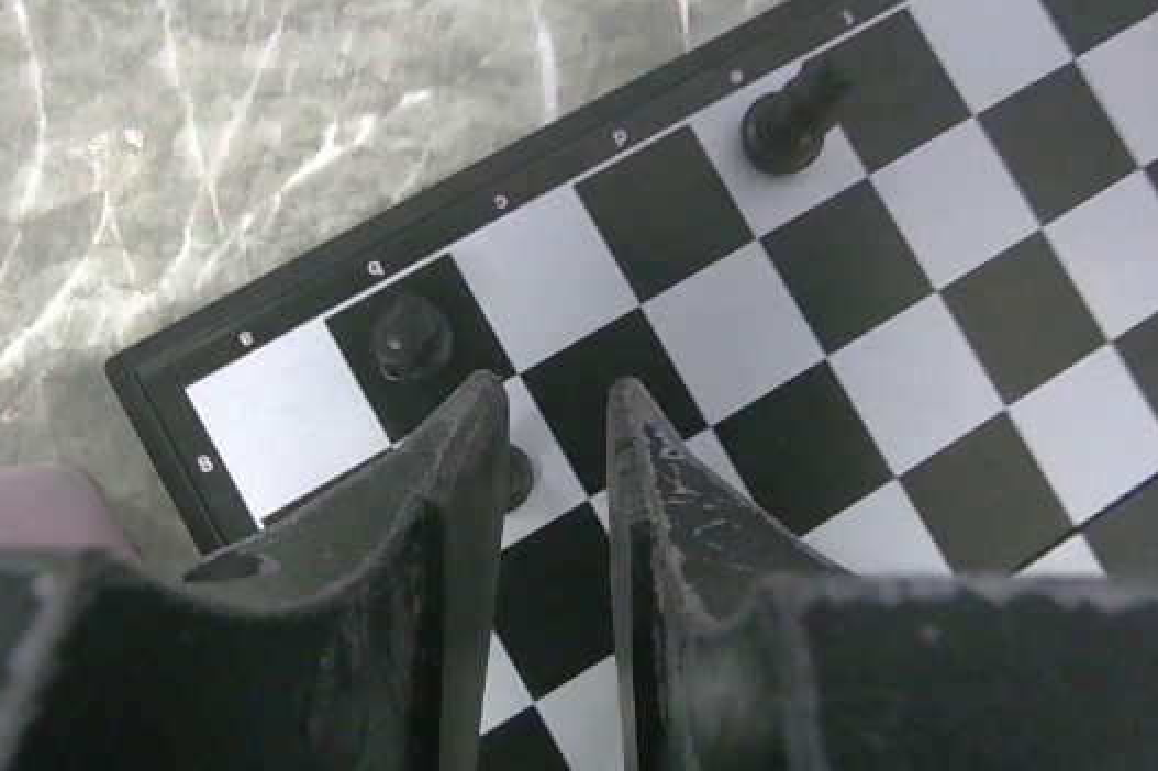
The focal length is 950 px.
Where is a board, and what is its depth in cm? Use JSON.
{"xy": [1033, 350], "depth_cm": 22.4}
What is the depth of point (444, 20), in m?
0.238
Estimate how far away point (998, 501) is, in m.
0.218
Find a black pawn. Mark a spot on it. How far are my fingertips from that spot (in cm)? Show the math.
Where the fingertips would meet: at (556, 396), depth ≈ 14.9 cm
Black pawn: at (414, 334), depth ≈ 20.7 cm
Forward = object depth − fingertip depth = 20.7 − 14.9 = 5.8 cm
Right of the fingertips ≈ -3.3 cm
Down from the fingertips ≈ -0.7 cm
Total distance = √(forward² + right² + down²) = √(5.8² + (-3.3)² + (-0.7)²) = 6.7 cm
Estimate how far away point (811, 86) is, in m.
0.186
